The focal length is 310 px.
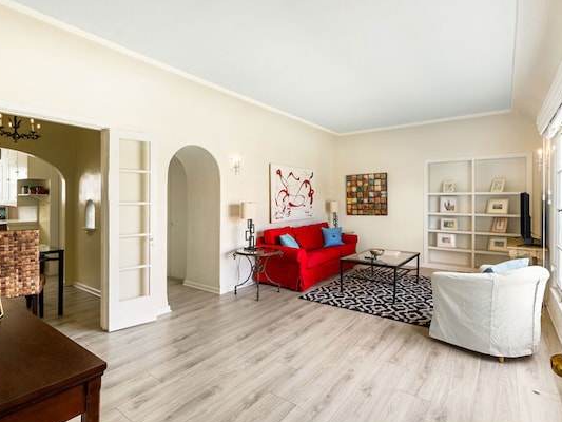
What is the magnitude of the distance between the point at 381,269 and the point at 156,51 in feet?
16.0

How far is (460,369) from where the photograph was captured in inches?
95.5

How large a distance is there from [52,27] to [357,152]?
18.0 feet

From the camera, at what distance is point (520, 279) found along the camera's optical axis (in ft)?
8.07

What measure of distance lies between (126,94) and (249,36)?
149 cm

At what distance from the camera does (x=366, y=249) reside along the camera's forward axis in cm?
668

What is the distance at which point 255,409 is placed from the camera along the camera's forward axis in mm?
2022

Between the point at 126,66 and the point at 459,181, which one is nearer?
the point at 126,66

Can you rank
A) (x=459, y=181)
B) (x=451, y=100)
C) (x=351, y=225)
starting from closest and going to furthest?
(x=451, y=100) < (x=459, y=181) < (x=351, y=225)

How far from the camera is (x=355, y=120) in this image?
19.0ft

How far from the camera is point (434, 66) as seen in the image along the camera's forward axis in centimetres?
346

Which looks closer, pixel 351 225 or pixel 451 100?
pixel 451 100

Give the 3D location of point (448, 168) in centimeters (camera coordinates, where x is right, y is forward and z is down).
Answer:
(323, 588, -82)

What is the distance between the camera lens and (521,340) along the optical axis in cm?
252

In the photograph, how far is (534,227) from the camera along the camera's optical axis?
4945 millimetres

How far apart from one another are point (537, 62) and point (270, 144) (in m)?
3.59

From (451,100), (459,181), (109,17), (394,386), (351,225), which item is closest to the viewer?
(394,386)

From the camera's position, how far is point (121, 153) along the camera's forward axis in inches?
131

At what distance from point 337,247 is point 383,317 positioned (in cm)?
222

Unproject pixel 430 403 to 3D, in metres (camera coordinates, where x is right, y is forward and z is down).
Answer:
(0.99, 2.04, 1.27)

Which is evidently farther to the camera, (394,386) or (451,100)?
(451,100)

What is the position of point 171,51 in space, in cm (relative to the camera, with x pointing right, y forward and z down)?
(-113, 321, -165)

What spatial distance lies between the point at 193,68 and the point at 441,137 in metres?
4.61
